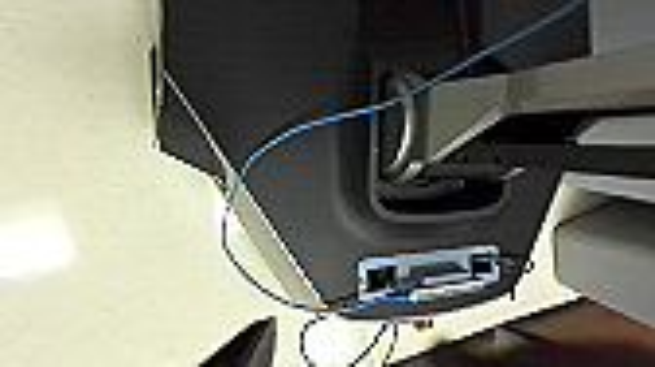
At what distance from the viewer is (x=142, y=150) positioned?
0.648 meters

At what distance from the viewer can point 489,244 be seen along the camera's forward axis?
1.662 ft

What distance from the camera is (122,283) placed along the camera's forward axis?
663 mm

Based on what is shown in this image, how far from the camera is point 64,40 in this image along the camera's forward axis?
596 mm

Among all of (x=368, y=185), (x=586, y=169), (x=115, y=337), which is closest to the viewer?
(x=586, y=169)

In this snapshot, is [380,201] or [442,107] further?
[380,201]

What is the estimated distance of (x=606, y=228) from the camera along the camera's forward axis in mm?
941

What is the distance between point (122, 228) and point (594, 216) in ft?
3.953

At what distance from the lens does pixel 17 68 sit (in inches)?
22.95

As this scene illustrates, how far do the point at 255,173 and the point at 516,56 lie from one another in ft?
1.381

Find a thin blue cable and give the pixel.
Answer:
(294, 130)

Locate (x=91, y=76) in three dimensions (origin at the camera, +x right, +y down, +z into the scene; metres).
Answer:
(-0.409, -0.186, 0.613)

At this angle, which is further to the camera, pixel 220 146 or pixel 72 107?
pixel 72 107

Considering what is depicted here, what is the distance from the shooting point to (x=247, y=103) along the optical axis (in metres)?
0.386

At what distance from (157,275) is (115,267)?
2.97 inches

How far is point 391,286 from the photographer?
43.5 cm

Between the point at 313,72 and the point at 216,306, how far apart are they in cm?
52.7

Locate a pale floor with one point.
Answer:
(68,197)

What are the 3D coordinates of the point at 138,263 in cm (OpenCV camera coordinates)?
(-35.6, 15.1, 66.6)
